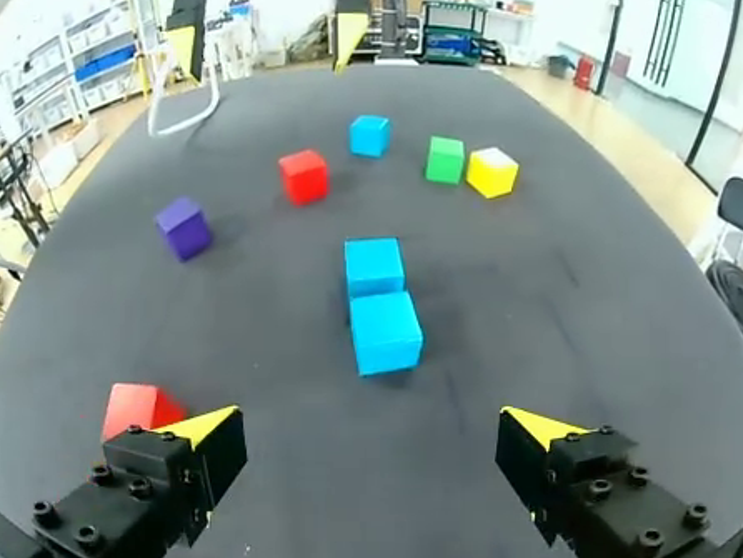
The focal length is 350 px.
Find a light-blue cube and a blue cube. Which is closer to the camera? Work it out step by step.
Light-blue cube: pixel (385, 330), depth ≈ 16.5 cm
Blue cube: pixel (375, 260), depth ≈ 19.3 cm
Compare the depths: 16.5 < 19.3
Closer: light-blue cube
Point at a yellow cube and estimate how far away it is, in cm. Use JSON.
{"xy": [490, 172], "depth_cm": 27.1}
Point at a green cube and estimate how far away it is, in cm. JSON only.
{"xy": [445, 167], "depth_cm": 28.8}
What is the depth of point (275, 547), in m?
0.120
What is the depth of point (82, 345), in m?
0.176
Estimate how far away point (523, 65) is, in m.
3.432
